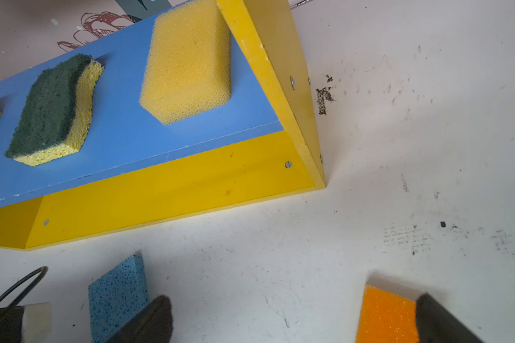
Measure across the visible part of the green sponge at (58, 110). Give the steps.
Physical size ~ 11.8 cm
Edge pixels: (37, 164), (81, 54)
Size in the image = sqrt((81 - 37)**2 + (164 - 54)**2) = 118 px
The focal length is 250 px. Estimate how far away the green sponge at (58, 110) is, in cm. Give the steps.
Depth = focal length * physical size / size in the image = 250 * 11.8 / 118 = 25.0 cm
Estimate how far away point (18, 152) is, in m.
0.232
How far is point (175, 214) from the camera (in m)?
0.343
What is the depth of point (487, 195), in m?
0.254
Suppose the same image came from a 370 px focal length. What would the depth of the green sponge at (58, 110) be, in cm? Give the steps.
Depth = focal length * physical size / size in the image = 370 * 11.8 / 118 = 37.0 cm
